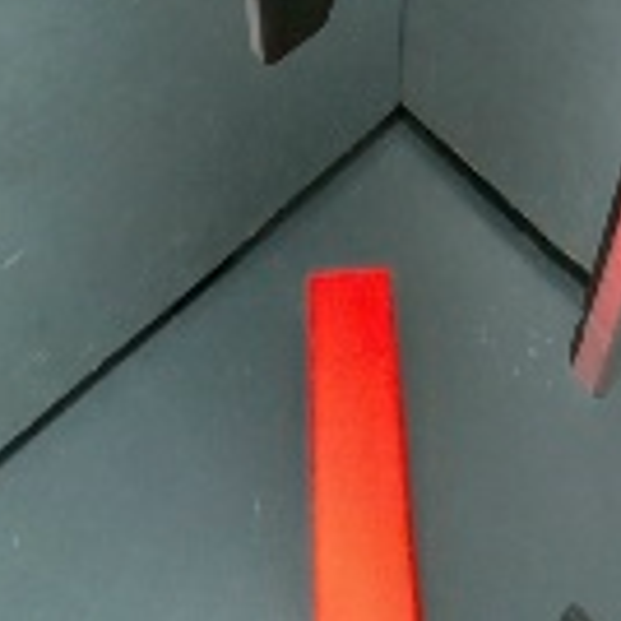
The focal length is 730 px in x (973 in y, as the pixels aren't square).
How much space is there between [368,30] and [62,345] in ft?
0.662

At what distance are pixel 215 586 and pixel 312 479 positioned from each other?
52mm

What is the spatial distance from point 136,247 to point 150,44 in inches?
2.84

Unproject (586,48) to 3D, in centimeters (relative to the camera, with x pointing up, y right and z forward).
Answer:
(9.8, 13.7, 34.8)

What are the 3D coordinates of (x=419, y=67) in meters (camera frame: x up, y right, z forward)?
(0.102, 0.062, 0.404)

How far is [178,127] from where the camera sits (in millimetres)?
356

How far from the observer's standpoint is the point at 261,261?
0.376 m

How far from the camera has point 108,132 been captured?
0.343 metres

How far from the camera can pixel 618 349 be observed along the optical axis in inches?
5.04

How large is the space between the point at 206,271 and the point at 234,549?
10.8 centimetres

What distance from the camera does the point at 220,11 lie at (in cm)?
36.3

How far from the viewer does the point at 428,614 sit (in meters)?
0.286

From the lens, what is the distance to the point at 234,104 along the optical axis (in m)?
0.368

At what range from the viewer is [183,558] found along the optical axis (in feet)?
1.004

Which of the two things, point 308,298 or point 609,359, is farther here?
point 308,298

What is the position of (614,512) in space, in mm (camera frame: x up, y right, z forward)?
(-65, 130, 298)

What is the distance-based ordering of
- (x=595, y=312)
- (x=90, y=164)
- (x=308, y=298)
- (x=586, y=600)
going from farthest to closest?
(x=308, y=298), (x=90, y=164), (x=586, y=600), (x=595, y=312)

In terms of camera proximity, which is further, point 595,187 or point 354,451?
point 595,187

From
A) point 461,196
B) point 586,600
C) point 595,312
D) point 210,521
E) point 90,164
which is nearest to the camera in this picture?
point 595,312

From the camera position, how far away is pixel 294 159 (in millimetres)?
384

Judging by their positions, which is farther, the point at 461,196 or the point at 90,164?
the point at 461,196

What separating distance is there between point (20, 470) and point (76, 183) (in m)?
0.098

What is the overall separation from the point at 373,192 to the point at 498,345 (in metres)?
0.097
